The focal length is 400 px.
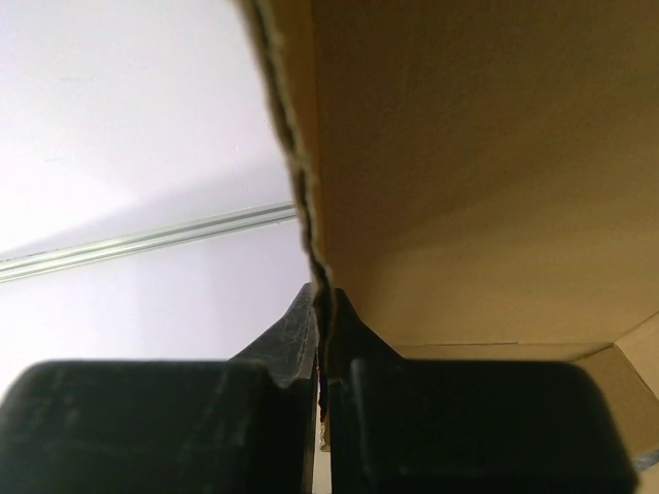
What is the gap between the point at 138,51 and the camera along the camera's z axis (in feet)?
1.37

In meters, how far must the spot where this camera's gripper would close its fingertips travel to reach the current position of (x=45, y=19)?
0.40

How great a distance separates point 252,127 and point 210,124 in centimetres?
5.8

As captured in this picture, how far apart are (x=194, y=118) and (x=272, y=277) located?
0.34 metres

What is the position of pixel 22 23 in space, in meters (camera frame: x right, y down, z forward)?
(-0.281, -0.203, 0.364)

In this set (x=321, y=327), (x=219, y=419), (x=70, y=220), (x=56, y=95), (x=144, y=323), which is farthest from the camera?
(x=144, y=323)

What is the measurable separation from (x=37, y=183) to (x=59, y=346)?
32.0 centimetres

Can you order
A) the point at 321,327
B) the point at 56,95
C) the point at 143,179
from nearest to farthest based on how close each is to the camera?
the point at 321,327, the point at 56,95, the point at 143,179

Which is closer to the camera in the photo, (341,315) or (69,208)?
(341,315)

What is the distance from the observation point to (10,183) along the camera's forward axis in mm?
557

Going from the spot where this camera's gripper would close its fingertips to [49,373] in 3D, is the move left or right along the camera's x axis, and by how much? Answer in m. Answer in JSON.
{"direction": "left", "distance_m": 0.021}

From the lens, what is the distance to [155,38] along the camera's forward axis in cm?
40.7

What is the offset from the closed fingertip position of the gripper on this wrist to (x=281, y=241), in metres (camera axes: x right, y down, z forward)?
(-0.094, -0.028, 0.641)

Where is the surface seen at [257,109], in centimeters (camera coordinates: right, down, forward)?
(-9.7, -18.3, 53.6)

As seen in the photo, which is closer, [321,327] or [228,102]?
[321,327]

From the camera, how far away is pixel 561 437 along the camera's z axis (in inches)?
1.22

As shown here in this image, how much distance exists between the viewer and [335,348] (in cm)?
8.9

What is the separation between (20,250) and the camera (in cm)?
72.9

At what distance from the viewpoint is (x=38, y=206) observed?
61.7 cm

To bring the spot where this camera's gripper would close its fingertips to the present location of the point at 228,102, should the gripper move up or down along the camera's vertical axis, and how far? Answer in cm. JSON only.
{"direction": "up", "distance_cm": 20.2}

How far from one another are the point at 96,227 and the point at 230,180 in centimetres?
26.4

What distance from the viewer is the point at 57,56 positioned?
0.40 meters

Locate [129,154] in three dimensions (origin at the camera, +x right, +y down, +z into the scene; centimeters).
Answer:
(-28.1, -12.8, 55.7)

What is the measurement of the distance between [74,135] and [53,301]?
0.40 m

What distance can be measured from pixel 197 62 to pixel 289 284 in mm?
427

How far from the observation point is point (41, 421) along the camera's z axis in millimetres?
31

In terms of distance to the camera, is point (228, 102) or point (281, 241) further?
point (281, 241)
